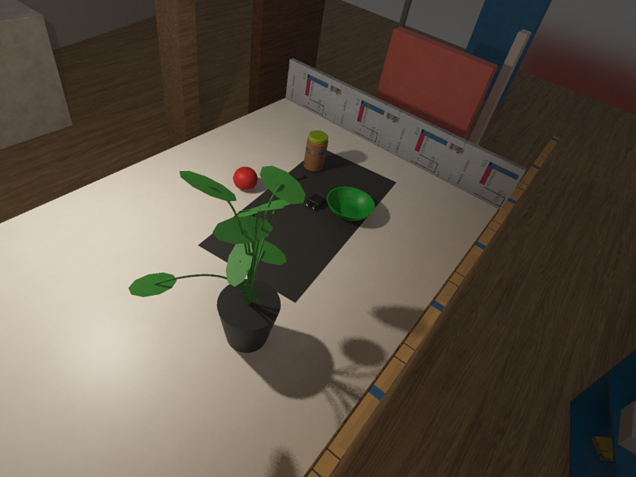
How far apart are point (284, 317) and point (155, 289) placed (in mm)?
395

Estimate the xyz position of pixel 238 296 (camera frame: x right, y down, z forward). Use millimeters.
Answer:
(-169, 125, 916)

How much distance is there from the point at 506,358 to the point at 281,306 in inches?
55.85

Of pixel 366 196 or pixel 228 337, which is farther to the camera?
pixel 366 196

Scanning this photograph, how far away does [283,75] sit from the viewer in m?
2.65

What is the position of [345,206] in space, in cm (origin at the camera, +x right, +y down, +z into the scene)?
(8.8, -10.3, 137.5)

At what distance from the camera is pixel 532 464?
167.9 cm

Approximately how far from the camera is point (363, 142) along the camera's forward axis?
1680 mm

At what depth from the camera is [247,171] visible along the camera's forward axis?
1318 mm

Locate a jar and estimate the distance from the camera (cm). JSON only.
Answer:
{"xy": [316, 150], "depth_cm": 142.2}

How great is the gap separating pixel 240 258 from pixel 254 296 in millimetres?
93

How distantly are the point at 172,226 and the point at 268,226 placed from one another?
52.4 cm

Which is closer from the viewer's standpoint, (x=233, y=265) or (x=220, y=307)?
(x=233, y=265)

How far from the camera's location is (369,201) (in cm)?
136.4

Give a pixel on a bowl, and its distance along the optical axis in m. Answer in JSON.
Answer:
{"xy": [350, 203], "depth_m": 1.387}

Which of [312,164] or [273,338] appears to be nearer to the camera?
[273,338]

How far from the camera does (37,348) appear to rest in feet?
2.93

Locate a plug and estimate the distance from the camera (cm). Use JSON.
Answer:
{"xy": [316, 201], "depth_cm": 134.2}

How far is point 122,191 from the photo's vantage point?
4.161 feet

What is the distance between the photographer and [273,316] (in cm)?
89.3
